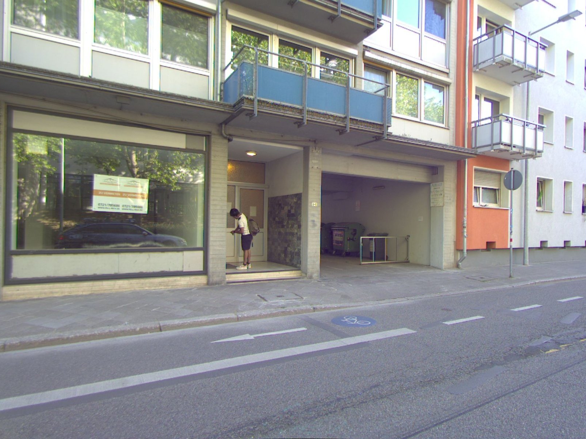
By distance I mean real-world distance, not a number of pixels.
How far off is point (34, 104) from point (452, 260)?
12.0 meters

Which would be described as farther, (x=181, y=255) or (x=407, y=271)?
(x=407, y=271)

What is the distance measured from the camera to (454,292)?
27.0 feet

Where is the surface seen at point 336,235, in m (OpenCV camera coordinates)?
(1.91, 0.68, 15.59)

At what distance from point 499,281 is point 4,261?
11.4 metres

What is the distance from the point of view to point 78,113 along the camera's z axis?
23.4ft

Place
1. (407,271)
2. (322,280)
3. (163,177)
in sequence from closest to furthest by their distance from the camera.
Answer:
(322,280) < (407,271) < (163,177)

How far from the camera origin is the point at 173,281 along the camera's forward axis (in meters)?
7.94

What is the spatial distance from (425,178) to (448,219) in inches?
61.6

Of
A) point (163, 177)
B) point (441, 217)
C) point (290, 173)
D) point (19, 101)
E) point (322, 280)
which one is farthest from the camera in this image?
point (163, 177)

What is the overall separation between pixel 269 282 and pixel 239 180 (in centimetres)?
387

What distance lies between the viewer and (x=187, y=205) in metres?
9.53

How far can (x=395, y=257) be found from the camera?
13962mm

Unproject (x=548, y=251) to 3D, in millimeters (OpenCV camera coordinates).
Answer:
(11072, 1311, 15174)

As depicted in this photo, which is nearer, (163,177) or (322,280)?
(322,280)

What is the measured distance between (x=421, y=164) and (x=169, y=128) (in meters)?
8.31

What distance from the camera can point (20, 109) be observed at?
6715 millimetres

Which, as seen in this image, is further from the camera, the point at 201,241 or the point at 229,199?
the point at 229,199

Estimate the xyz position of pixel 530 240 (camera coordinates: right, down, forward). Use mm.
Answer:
(9606, 796, 14197)

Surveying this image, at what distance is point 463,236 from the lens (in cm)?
1217

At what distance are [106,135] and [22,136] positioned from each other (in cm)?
149

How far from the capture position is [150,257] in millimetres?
7766

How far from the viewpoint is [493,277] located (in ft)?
33.9
